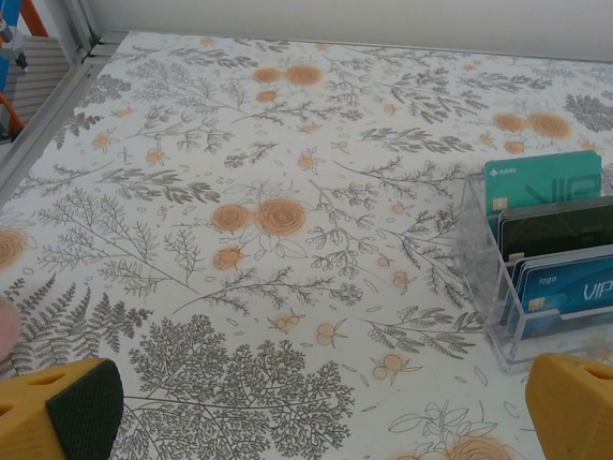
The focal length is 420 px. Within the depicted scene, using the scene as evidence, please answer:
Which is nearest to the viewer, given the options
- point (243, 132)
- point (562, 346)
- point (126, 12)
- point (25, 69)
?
point (562, 346)

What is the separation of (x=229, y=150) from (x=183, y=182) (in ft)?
0.179

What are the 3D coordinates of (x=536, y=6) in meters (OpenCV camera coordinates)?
(0.284, -0.275, 0.504)

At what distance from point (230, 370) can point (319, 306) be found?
0.240 feet

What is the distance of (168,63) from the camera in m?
0.479

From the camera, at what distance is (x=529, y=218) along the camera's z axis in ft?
0.873

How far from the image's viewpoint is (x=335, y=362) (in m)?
0.273

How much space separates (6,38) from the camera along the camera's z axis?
44.9cm

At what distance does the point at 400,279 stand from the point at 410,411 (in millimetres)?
92

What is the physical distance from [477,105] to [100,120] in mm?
386

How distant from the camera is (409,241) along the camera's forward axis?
33.1 cm

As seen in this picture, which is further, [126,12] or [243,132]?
[126,12]

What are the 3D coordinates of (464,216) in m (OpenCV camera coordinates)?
(0.113, -0.010, 0.300)

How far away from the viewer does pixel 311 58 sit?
19.22 inches

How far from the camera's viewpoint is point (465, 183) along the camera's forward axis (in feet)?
0.950

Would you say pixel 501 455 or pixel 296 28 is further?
pixel 296 28

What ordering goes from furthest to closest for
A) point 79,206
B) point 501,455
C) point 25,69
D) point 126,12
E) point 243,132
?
point 126,12
point 25,69
point 243,132
point 79,206
point 501,455

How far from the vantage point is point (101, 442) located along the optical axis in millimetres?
89

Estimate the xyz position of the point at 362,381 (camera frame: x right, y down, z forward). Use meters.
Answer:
(0.036, 0.095, 0.267)

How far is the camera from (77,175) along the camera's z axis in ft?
1.219

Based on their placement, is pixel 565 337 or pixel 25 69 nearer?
pixel 565 337

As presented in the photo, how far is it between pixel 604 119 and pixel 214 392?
0.456 meters

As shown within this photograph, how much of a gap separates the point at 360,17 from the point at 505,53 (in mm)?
187
